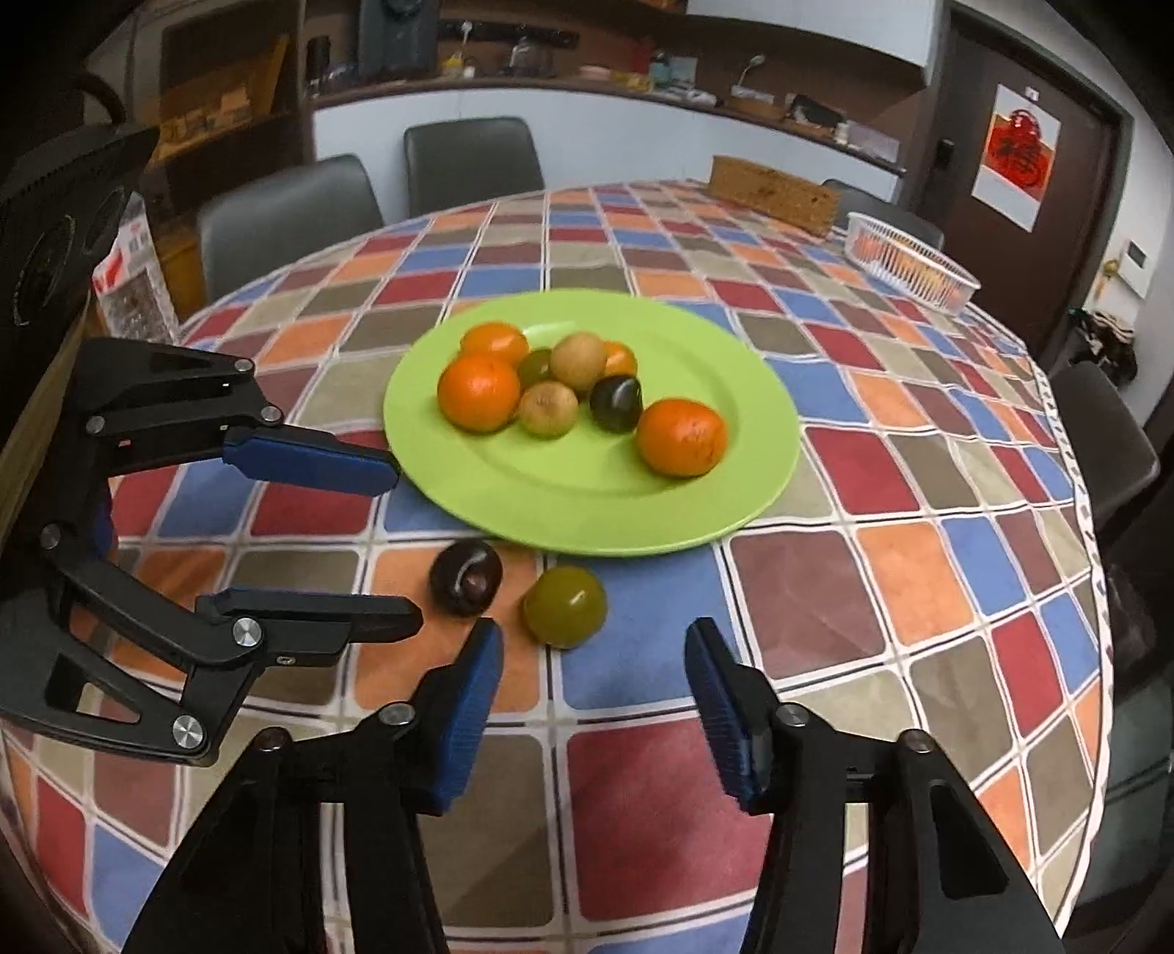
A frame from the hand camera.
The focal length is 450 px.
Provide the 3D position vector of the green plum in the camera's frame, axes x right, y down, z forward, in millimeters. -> (-9, 33, 146)
